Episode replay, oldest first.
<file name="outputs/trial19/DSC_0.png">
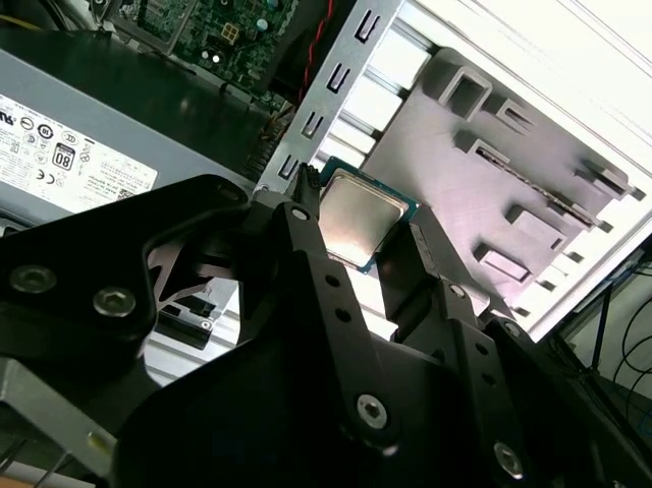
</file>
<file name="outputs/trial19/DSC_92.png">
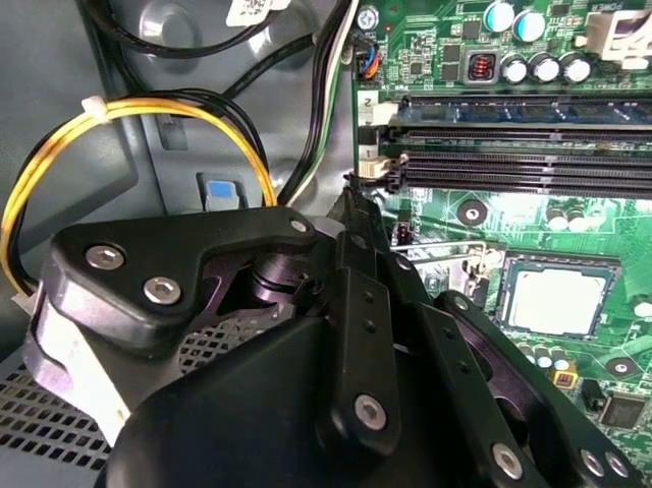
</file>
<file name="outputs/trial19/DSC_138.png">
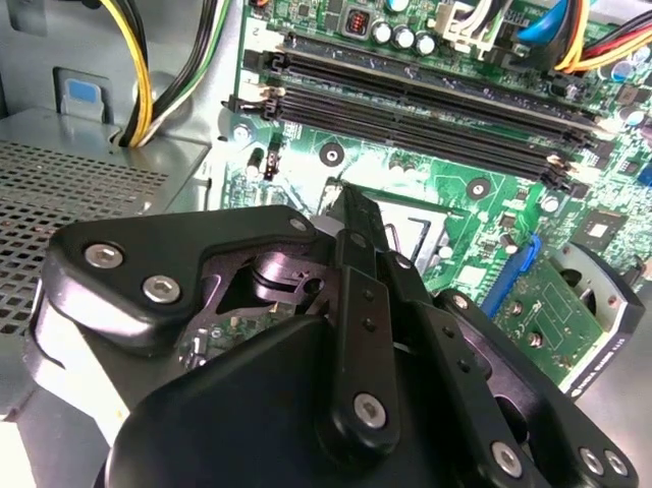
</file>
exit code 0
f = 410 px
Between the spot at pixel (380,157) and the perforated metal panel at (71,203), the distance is thirteen centimetres.
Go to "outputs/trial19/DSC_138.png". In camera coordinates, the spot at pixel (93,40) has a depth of eighteen centimetres.
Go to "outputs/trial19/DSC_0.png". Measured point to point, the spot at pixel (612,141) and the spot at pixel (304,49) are thirty-two centimetres apart.
